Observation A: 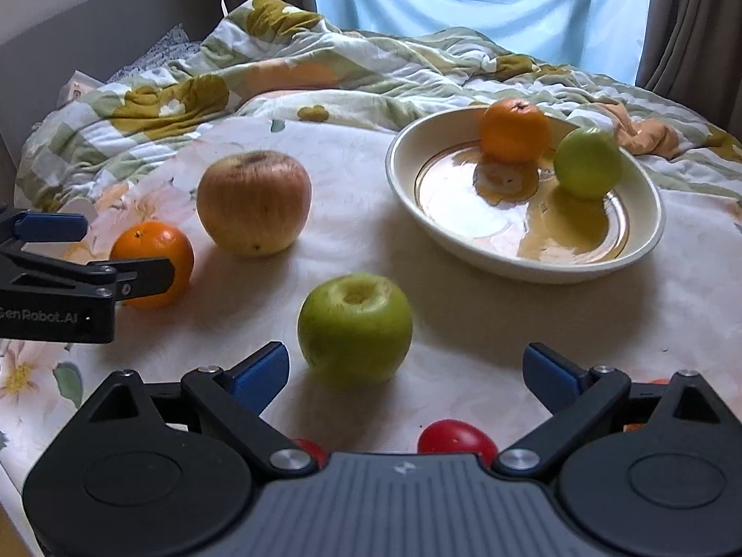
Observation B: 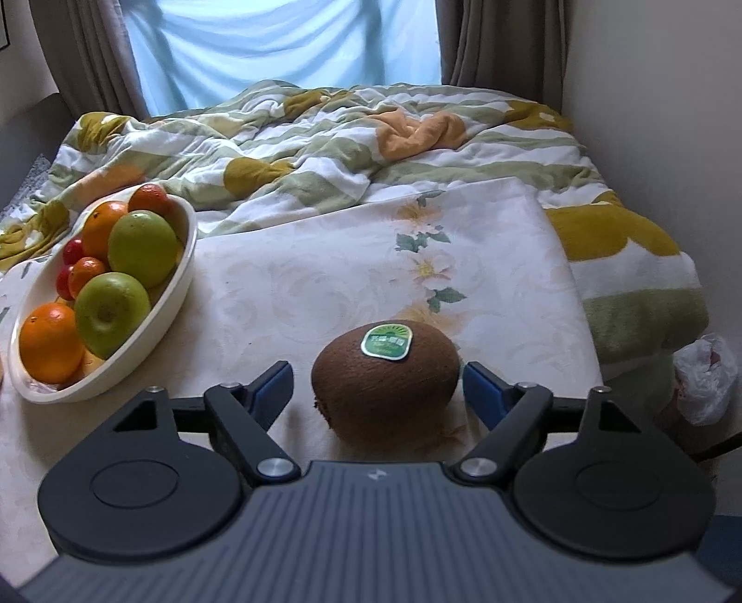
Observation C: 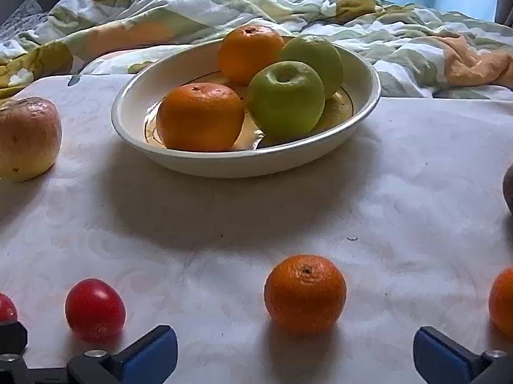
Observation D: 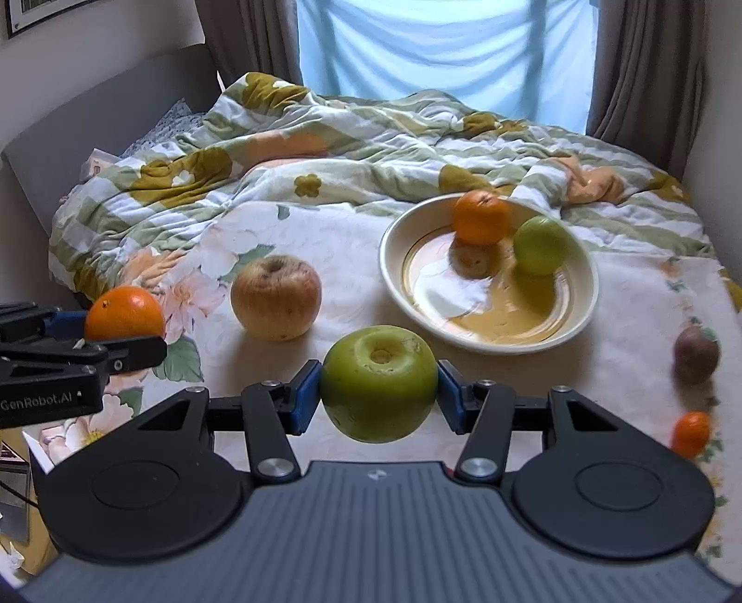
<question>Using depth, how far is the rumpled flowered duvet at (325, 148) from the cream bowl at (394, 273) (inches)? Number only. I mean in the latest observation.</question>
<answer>27.9</answer>
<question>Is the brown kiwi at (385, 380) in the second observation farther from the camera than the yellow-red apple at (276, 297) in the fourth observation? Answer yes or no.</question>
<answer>no</answer>
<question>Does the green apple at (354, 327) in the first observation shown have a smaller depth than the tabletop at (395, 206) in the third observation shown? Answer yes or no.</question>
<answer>yes</answer>
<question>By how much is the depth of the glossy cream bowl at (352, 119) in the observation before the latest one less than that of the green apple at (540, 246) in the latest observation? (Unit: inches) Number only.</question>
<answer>1.6</answer>
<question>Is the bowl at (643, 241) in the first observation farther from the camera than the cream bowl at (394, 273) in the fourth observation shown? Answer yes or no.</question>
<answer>no</answer>
